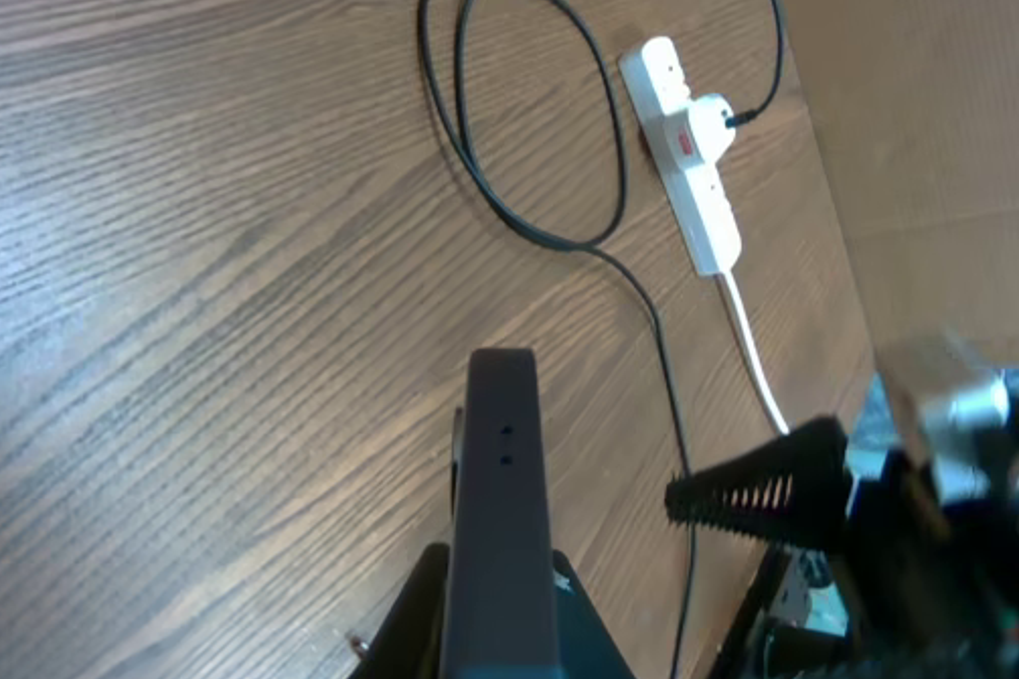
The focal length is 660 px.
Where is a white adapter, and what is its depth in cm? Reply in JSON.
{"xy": [681, 120], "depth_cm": 52.4}
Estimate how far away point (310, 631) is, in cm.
31.3
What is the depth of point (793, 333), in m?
0.748
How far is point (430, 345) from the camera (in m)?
0.378
